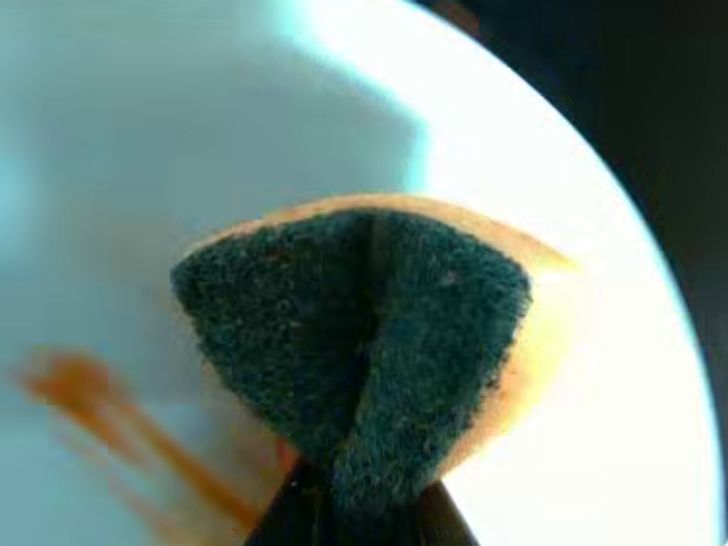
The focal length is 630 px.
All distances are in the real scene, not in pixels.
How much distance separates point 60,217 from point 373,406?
0.056m

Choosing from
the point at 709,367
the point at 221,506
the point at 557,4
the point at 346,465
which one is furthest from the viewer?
the point at 709,367

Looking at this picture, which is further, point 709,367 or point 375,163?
point 709,367

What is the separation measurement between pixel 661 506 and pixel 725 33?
128 millimetres

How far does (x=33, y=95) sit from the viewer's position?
94 millimetres

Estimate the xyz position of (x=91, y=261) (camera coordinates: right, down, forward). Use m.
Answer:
(-0.043, -0.002, 0.098)

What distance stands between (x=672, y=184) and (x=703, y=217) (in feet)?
0.047

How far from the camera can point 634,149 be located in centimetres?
15.7

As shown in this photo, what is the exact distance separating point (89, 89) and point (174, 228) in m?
0.025

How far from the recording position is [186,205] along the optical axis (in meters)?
0.105

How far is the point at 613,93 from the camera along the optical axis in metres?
0.153

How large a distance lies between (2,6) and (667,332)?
0.157m

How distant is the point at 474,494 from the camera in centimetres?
13.5

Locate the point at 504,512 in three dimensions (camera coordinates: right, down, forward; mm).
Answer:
(31, 52, 138)

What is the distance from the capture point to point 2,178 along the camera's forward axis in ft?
0.302

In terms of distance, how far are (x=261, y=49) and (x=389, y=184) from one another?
3.7cm

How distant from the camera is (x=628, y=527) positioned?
0.496 ft

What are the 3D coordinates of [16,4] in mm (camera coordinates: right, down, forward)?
(-52, -40, 92)

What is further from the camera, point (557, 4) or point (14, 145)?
point (557, 4)

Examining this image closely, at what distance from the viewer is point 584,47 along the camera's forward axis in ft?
0.487

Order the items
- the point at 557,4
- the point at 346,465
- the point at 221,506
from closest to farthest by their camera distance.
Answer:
the point at 346,465, the point at 221,506, the point at 557,4

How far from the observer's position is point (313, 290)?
0.300 feet

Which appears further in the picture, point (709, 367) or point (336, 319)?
point (709, 367)
